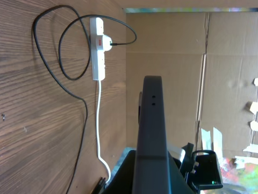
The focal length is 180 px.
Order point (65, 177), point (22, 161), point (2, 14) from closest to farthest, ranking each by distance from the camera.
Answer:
point (2, 14)
point (22, 161)
point (65, 177)

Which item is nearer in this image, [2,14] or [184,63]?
[2,14]

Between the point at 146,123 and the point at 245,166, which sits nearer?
the point at 146,123

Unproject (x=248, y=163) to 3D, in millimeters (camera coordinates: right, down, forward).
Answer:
(720, 399, 991)

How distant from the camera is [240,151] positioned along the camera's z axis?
98.6 centimetres

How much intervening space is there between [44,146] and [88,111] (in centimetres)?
21.3

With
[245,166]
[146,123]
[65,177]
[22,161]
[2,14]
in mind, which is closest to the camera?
[146,123]

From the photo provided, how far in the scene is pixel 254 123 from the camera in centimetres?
93.1

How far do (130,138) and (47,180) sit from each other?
726mm

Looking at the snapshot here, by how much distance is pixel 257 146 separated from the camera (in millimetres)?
957

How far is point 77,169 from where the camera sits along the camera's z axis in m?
0.550

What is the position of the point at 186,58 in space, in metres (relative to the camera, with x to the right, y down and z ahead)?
(0.316, -0.210, 0.931)

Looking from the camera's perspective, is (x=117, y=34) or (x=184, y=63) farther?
(x=184, y=63)

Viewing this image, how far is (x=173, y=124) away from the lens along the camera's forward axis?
1033 mm

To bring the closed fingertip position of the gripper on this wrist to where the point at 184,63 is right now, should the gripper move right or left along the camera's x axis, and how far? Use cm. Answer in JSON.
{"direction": "right", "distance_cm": 30.0}

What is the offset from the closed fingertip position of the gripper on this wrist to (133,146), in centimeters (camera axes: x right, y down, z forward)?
(2.4, 28.5, 102.7)

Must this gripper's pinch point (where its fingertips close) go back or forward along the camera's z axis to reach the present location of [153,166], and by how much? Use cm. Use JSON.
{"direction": "back", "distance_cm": 2.8}

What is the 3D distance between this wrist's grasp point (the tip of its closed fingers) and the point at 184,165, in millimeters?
202

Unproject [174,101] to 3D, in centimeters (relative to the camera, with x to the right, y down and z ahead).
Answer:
(26.9, 2.7, 100.1)

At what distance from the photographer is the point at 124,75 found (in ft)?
3.325

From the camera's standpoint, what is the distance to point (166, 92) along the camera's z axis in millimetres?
1000

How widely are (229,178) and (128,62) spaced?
0.951m

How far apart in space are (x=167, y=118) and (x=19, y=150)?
0.817 m

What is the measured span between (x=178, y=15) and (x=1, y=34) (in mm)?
823

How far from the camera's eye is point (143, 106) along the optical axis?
0.096 meters

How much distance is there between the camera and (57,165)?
0.453 m

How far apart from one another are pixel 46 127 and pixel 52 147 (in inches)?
2.26
